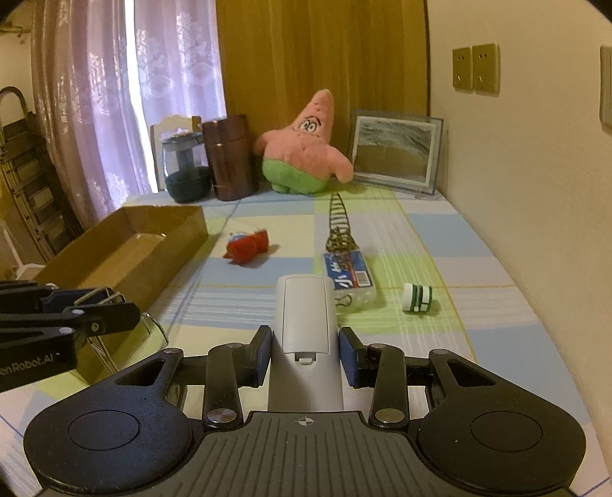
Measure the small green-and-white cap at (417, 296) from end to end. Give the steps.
Physical size ≈ 3.2 cm
Opposite edges: (416, 313), (419, 284)
Apparent size = √((419 - 416)² + (313 - 284)²) = 29 px
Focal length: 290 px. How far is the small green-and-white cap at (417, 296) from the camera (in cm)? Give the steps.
Distance = focal length · physical size / apparent size = 290 · 3.2 / 29 = 32.0 cm
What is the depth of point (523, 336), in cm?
25.3
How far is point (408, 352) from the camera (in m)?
0.267
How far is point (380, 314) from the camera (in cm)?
31.5
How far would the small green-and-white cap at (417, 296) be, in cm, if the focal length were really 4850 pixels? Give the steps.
Distance = focal length · physical size / apparent size = 4850 · 3.2 / 29 = 535.2 cm
